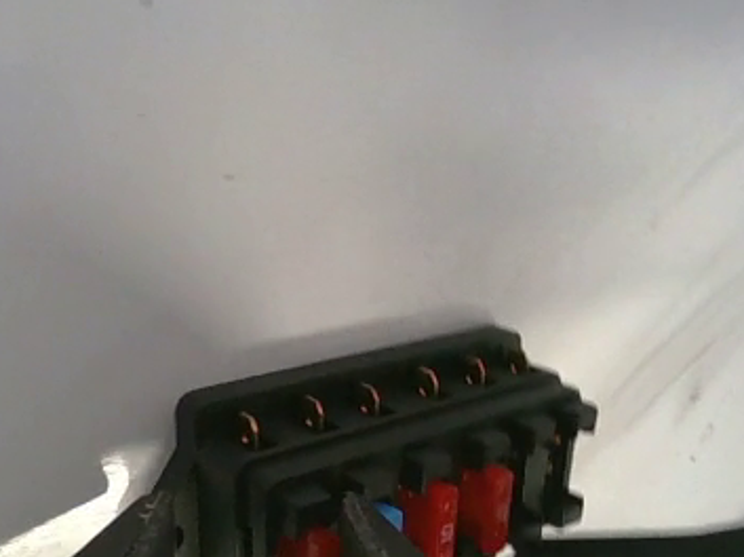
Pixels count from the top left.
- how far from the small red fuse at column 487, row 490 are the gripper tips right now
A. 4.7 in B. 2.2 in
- B
